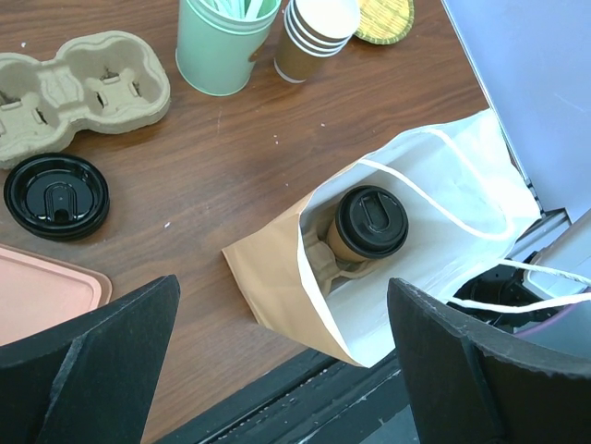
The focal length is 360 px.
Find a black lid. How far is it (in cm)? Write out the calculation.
Location: (56, 193)
Endpoints: (56, 154), (56, 240)
Size in the image = 240 - 154 = 86 px
True size ≈ 9.0 cm
Depth = focal length · true size / size in the image = 360 · 9.0 / 86 = 37.7 cm
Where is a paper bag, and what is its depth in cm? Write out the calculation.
Location: (466, 199)
Endpoints: (268, 327), (511, 164)
Size in the image = √((511 - 268)² + (327 - 164)²) = 293 px
True size ≈ 29.1 cm
Depth = focal length · true size / size in the image = 360 · 29.1 / 293 = 35.8 cm
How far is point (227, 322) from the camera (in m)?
0.46
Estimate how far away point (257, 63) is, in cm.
53.8
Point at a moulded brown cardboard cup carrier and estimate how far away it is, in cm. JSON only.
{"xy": [105, 83], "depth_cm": 43.1}
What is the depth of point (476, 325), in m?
0.10
